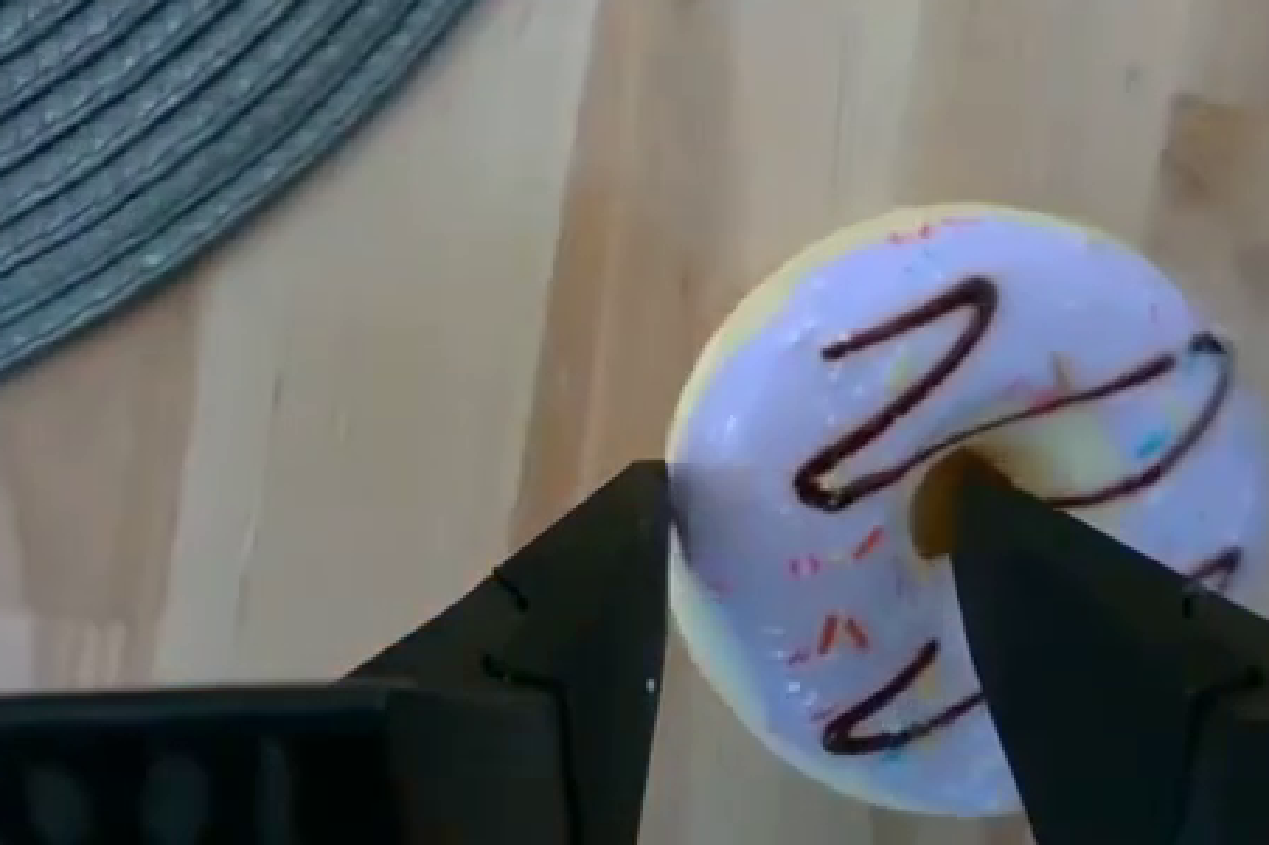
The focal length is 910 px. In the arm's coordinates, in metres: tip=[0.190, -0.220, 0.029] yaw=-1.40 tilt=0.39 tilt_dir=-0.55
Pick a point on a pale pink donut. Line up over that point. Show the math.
Pale pink donut: at (790, 453)
Spot straight below the gripper: (825, 508)
Gap right in the picture ~ -0.005 m
Gap up in the picture ~ 0.007 m
Picture right, in the arm's axes = (cos(yaw), sin(yaw)) = (cos(-1.40), sin(-1.40)) = (0.170, -0.985)
Picture up, in the arm's axes = (-sin(yaw), cos(yaw)) = (0.985, 0.170)
Move = gap right * picture right + gap up * picture up = -0.005 * (0.170, -0.985) + 0.007 * (0.985, 0.170) = (0.006, 0.006) m
New position = tip + move = (0.190, -0.220) + (0.006, 0.006) = (0.196, -0.214) m
Length of the move = sqrt(0.006**2 + 0.006**2) = 0.008 m
Lined up to begin with (within 0.02 m)? 0.008 < 0.02, so yes
